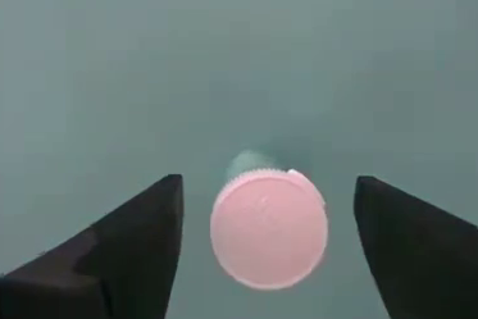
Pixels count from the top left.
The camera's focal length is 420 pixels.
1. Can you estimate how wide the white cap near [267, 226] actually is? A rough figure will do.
approximately 3 cm
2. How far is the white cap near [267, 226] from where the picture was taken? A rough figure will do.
approximately 11 cm
